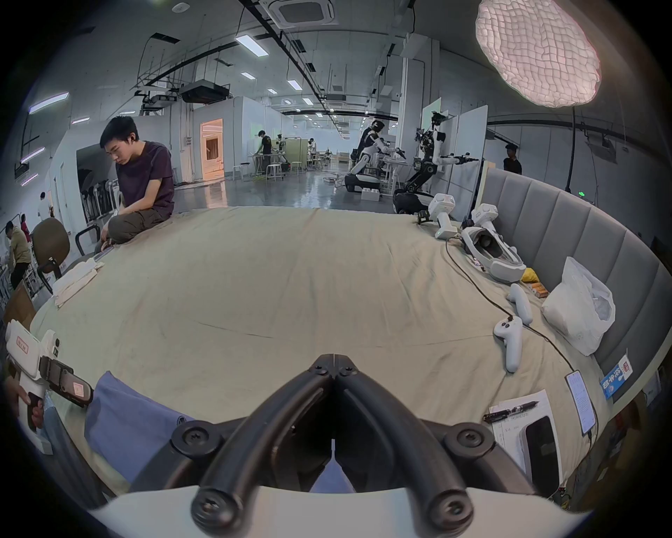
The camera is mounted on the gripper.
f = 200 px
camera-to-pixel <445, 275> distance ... 19.5in.
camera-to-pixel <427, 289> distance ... 17.4in.
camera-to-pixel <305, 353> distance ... 11.2in.
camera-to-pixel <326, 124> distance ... 215.4in.
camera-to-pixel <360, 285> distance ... 17.3in.
